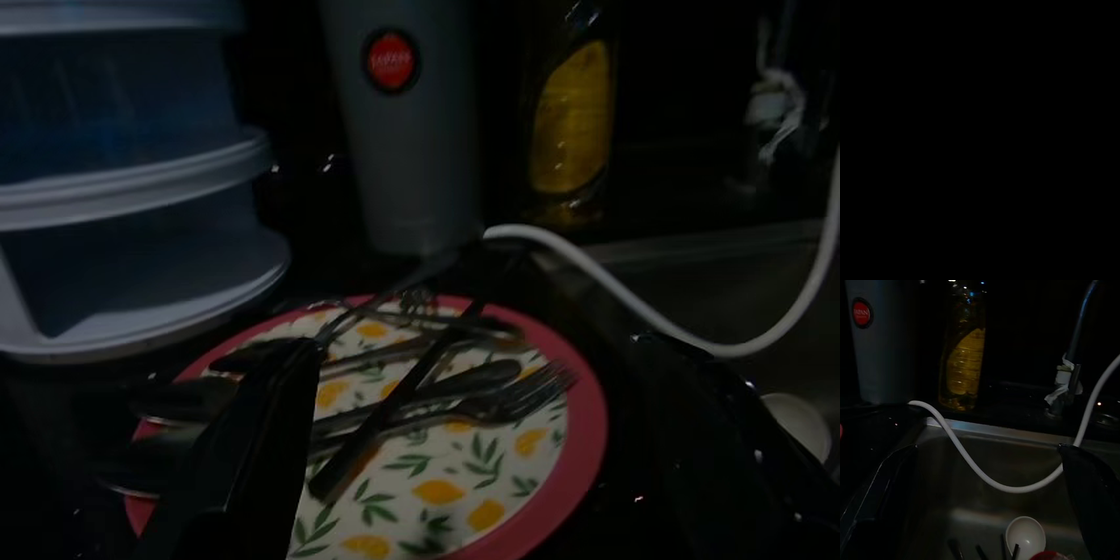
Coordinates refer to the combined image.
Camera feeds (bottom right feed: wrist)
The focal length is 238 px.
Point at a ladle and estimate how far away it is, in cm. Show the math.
Pixel: (1025, 535)
Endpoints: (1005, 538), (1045, 538)
Size in the image = 1045 - 1005 = 40 px
Physical size ~ 7.3 cm
Distance from the camera = focal length * physical size / size in the image = 238 * 7.3 / 40 = 43.4 cm
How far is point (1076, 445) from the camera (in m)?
0.438
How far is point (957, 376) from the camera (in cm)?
49.3
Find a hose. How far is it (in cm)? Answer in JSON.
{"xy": [975, 466], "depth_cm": 43.1}
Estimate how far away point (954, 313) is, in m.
0.451
